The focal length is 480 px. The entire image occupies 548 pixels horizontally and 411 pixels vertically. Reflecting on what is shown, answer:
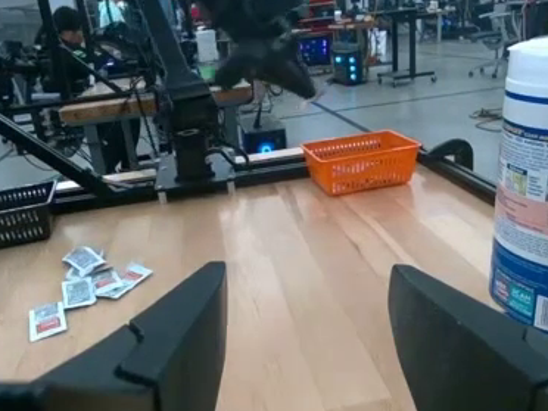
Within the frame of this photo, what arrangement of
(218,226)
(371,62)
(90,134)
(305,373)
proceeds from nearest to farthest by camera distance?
1. (305,373)
2. (218,226)
3. (90,134)
4. (371,62)

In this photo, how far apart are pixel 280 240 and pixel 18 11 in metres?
5.394

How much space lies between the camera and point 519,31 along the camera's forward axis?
136.90 inches

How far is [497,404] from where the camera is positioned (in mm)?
65

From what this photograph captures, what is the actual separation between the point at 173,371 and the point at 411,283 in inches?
1.97

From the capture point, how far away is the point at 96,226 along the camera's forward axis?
0.664 m

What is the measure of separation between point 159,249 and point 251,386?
0.272 meters

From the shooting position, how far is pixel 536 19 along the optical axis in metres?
2.947

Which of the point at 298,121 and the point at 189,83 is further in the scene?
the point at 298,121

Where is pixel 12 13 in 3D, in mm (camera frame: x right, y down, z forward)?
(-2663, -1947, 4822)

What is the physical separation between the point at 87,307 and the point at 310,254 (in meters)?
0.234

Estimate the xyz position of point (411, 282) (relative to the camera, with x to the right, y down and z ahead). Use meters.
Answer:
(0.027, 0.015, 0.093)

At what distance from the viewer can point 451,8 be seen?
4510 mm

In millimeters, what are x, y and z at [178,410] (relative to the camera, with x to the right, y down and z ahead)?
(-14, 30, 68)

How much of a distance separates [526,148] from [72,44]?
225.7cm

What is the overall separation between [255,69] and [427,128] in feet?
8.536

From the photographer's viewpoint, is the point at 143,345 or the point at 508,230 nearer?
the point at 143,345

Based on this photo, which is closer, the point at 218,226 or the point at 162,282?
the point at 162,282

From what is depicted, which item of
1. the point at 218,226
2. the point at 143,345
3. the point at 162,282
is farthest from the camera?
the point at 218,226

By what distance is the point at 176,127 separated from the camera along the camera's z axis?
70.7 centimetres

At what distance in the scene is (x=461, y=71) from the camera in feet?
15.007

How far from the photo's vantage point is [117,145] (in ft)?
6.376

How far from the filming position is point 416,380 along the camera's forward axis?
9.0 cm
